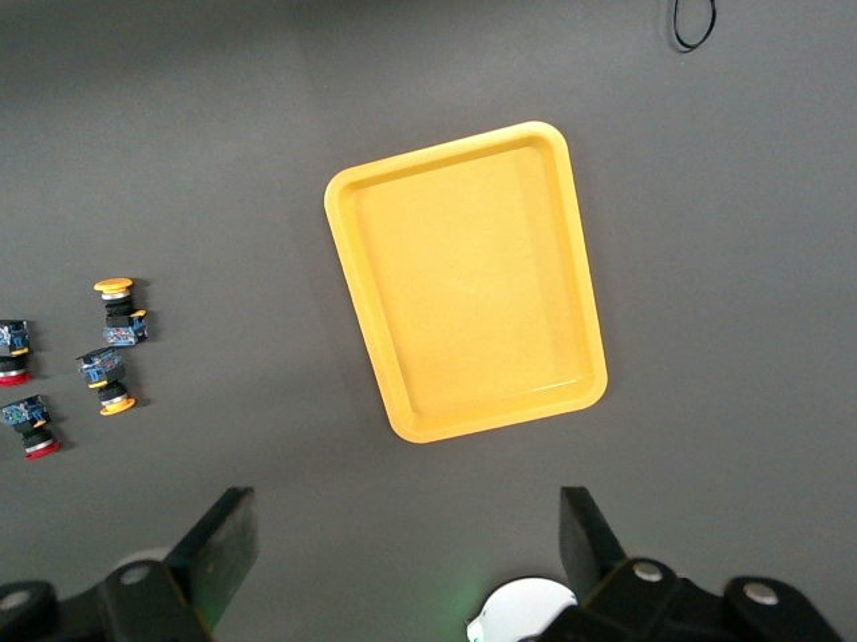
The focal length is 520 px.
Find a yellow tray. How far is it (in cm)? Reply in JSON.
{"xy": [459, 234], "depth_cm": 59.7}
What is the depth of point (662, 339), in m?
0.625
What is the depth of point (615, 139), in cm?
56.4
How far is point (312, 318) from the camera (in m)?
0.632
